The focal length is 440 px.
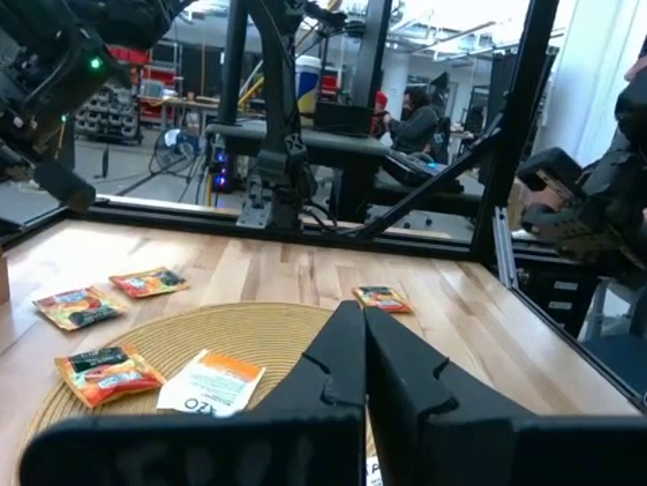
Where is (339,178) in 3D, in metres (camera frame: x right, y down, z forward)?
(0.044, -0.180, 1.236)

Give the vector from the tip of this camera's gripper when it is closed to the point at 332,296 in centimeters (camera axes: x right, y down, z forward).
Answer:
(0.1, 5.5, 50.8)

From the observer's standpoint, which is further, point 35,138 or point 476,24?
point 476,24

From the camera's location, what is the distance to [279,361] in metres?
0.452

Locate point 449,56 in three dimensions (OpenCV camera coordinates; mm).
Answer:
(1111, -1645, 3839)

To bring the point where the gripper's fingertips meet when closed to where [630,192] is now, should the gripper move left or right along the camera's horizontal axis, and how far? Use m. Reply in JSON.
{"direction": "right", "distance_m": 0.281}

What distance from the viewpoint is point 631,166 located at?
0.413 meters

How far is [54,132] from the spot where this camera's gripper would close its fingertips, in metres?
0.406

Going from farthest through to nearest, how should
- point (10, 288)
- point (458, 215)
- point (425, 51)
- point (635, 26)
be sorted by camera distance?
point (425, 51), point (635, 26), point (458, 215), point (10, 288)

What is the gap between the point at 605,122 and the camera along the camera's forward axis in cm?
346.6

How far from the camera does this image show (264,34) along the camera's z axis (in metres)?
0.639

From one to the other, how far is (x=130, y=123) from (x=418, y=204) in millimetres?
4290

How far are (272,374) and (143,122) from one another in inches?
179.67

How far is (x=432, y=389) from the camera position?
65 mm

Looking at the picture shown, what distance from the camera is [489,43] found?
3.709 metres

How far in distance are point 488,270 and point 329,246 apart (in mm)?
301

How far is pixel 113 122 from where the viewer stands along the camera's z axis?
4.376 metres

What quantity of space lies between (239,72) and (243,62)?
1.43 inches

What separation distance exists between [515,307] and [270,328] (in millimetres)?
383

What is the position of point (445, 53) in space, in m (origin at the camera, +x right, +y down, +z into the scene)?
(1.080, -1.677, 3.859)

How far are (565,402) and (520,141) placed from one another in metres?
0.486

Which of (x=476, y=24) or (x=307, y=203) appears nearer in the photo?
(x=307, y=203)

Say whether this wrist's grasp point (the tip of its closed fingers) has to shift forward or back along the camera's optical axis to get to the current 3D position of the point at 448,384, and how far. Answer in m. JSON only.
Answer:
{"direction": "back", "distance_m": 0.043}

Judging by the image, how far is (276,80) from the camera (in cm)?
67.4

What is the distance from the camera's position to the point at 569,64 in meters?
3.577

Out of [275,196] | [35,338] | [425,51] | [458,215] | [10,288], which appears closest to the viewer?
[35,338]
